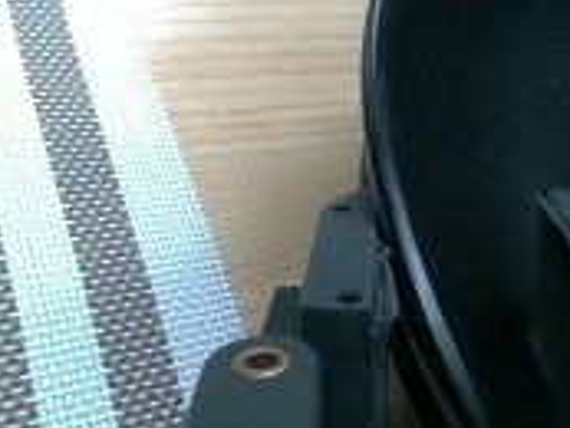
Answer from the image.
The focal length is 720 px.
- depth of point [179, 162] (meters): 0.158
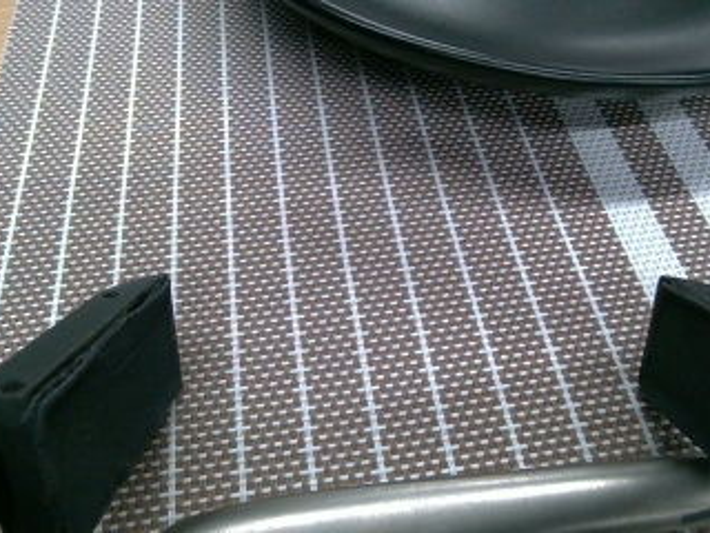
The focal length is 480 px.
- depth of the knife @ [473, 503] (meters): 0.081
